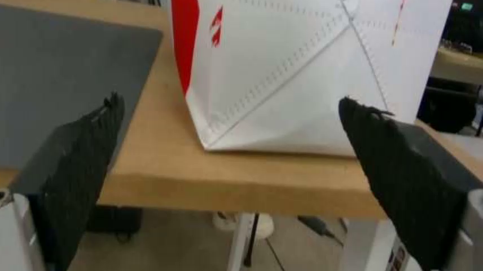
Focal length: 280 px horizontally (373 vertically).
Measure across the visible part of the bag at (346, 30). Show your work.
Real size ≈ 22.9 cm
Edge pixels: (173, 30), (443, 30)
Size in the image = 443 - 173 = 270 px
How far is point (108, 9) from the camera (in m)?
0.637
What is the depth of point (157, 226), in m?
1.227
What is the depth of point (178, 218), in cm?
128.5
